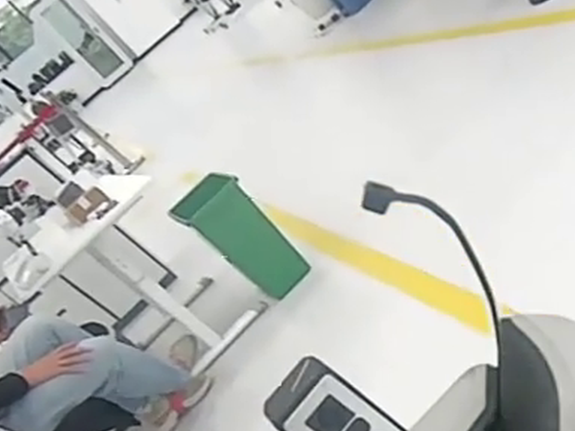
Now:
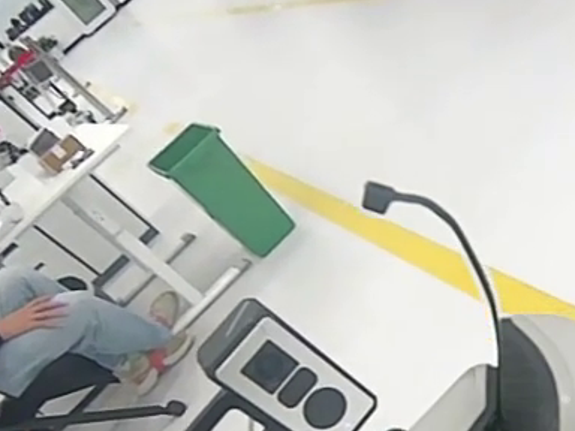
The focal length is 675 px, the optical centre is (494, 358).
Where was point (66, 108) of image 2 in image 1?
[86, 158]
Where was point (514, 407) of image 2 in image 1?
on the gripper
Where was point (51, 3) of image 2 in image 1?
[71, 59]
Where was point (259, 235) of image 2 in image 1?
[276, 278]
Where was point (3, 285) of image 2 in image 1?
[30, 332]
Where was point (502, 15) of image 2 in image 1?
[508, 61]
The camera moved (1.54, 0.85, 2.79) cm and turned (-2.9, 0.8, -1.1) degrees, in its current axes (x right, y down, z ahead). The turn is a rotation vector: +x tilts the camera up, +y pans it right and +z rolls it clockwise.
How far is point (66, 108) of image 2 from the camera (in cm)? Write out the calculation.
Same point in image 1: (86, 158)
Lens distortion: too large to triangulate
Depth by eye ≈ 478.4 cm
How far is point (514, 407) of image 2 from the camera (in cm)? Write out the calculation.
Same point in image 1: it moves with the camera, so can't triangulate
Depth by eye ≈ 11.4 cm
